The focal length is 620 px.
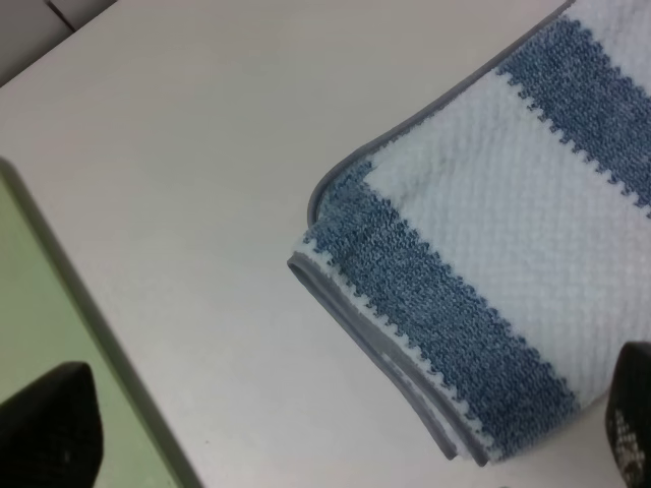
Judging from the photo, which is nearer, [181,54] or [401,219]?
[401,219]

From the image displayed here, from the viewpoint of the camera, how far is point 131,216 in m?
0.40

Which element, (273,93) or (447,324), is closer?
(447,324)

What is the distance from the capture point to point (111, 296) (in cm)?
38.4

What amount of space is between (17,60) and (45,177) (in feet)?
0.37

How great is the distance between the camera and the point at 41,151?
1.418 feet

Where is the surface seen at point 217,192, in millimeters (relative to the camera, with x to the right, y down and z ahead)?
(-68, -32, 392)

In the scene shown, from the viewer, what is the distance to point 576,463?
30.4 centimetres

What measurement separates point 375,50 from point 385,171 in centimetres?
10.6

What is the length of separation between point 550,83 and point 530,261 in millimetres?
101

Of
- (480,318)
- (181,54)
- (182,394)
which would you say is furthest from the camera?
(181,54)

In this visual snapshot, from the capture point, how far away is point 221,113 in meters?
0.41

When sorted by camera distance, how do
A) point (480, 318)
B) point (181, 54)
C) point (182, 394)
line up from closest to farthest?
point (480, 318) < point (182, 394) < point (181, 54)

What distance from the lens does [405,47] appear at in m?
0.40

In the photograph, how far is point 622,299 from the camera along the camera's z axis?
0.32m

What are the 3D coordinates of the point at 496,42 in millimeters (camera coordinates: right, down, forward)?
(106, -123, 384)

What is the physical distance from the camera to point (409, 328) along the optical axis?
30.5cm

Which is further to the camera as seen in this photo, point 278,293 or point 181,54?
point 181,54

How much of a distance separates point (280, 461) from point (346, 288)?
0.329 feet

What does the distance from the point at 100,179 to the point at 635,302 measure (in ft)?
1.08

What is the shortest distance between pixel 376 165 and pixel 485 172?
0.06m

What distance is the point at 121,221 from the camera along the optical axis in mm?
399

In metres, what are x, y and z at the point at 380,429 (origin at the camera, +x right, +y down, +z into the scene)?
(0.030, 0.099, 0.327)
